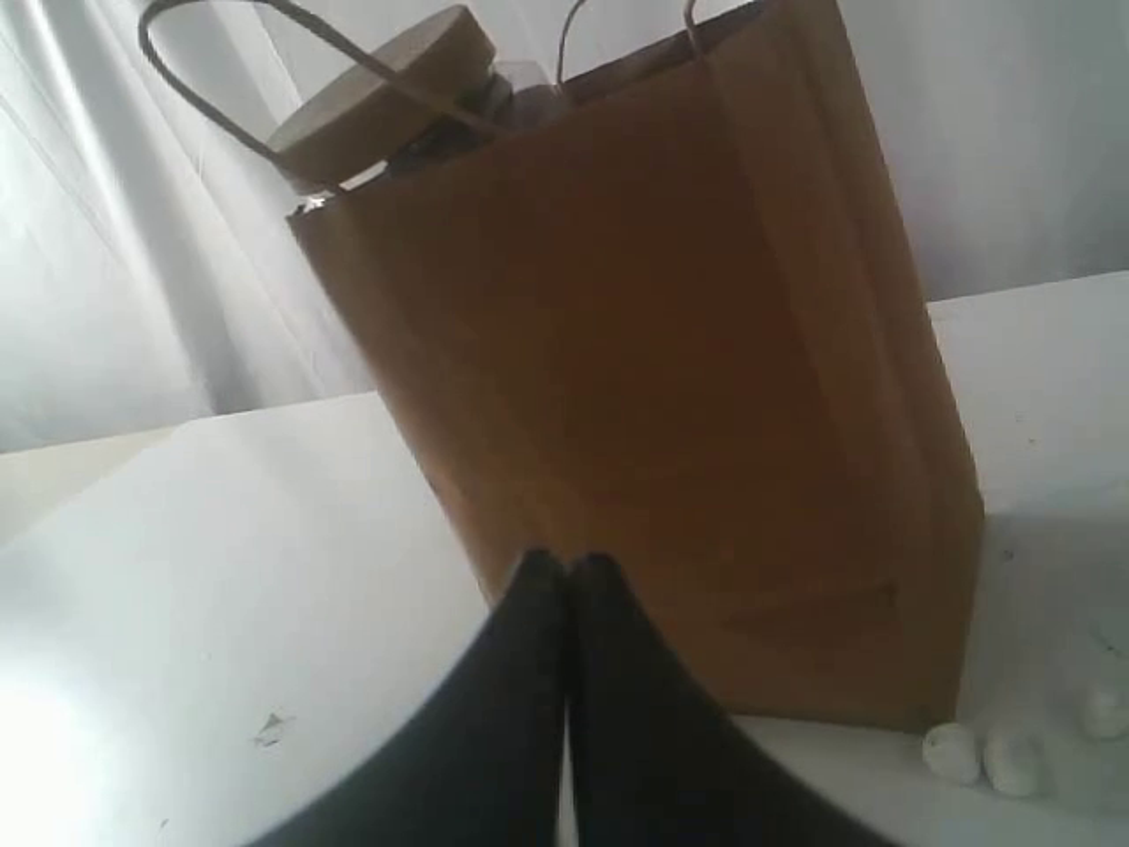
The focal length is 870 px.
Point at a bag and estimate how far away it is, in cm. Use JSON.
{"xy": [637, 318], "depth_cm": 29.2}
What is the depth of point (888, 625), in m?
0.329
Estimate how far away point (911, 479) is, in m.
0.343
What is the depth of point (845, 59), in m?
0.346
